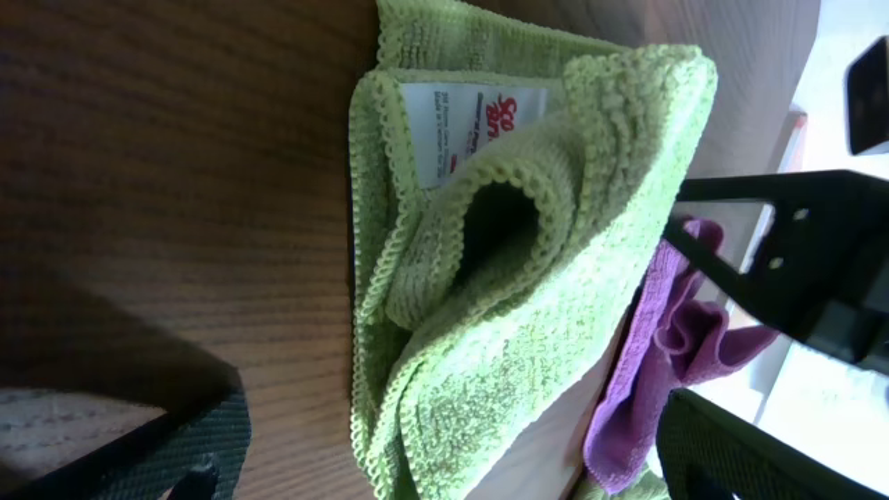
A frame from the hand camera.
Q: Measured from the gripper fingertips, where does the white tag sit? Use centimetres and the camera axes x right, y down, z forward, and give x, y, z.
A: (0.4, -6.5, 0.6)
